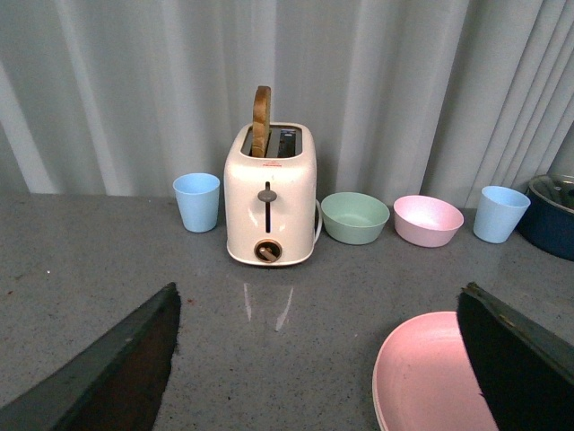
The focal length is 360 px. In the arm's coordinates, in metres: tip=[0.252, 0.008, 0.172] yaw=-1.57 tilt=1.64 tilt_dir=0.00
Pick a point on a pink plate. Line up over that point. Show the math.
Pink plate: pixel (425, 385)
Going straight down, the gripper lands: below the image
Offset right in the image ~ 0.149 m
Offset up in the image ~ 0.180 m
Image right, in the arm's axes = (cos(yaw), sin(yaw)) = (cos(-1.57), sin(-1.57)) = (0.001, -1.000)
Image up, in the arm's axes = (-sin(yaw), cos(yaw)) = (1.000, 0.001)
Move = offset right * image right + offset up * image up = 0.149 * (0.001, -1.000) + 0.180 * (1.000, 0.001) = (0.180, -0.149) m
Goal = tip + move = (0.252, 0.008) + (0.180, -0.149) = (0.432, -0.141) m
Distance to move = sqrt(0.180**2 + (-0.149)**2) = 0.234 m
Lined up to begin with (within 0.02 m)? 0.234 >= 0.02, so no
